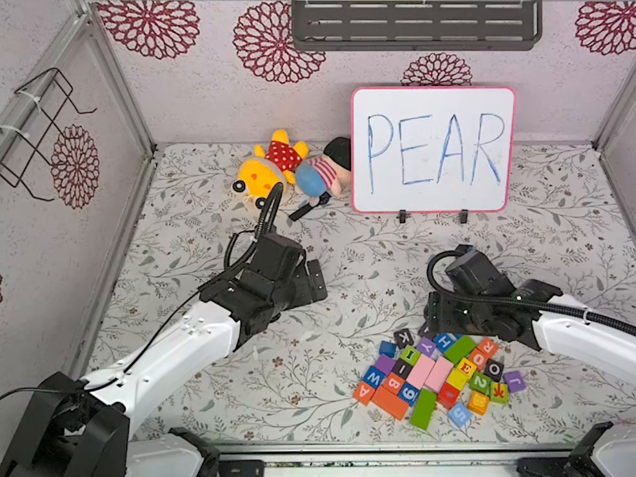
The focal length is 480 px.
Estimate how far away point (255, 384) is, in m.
0.86
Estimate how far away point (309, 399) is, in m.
0.85
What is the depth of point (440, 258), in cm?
78.0
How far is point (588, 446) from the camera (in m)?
0.65
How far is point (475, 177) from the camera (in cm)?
105.8
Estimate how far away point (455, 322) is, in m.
0.78
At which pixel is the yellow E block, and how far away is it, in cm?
(459, 377), 84.7 cm
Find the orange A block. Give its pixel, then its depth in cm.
(363, 392), 83.5 cm
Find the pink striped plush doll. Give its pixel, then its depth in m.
(329, 172), 1.088 m
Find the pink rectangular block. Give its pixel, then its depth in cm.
(429, 373), 85.8 cm
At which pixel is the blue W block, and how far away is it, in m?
(373, 377), 0.857 m
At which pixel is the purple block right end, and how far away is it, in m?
(515, 381), 0.851 m
